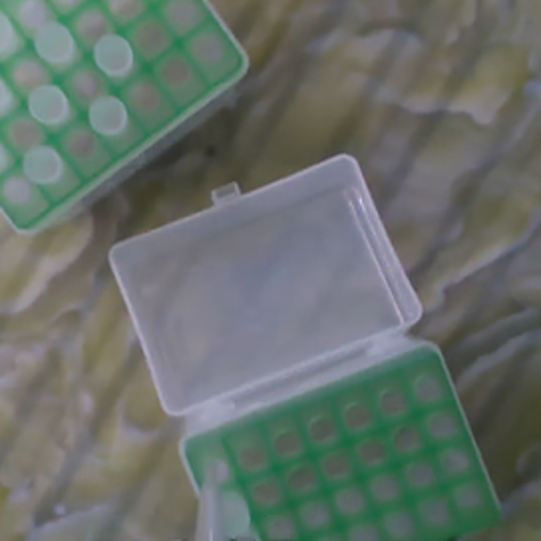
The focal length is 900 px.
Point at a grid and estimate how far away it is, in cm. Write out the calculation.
Position in the image: (353, 462)
Opposite edges: (251, 515), (468, 432)
Size in pixels = √((468 − 251)² + (515 − 432)²) = 232 px
Physical size ≈ 10.3 cm
Distance = focal length × physical size ÷ size in pixels = 900 × 10.3 ÷ 232 = 40.0 cm
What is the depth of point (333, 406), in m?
0.397
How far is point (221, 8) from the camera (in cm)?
50.2
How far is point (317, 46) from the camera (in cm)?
50.6
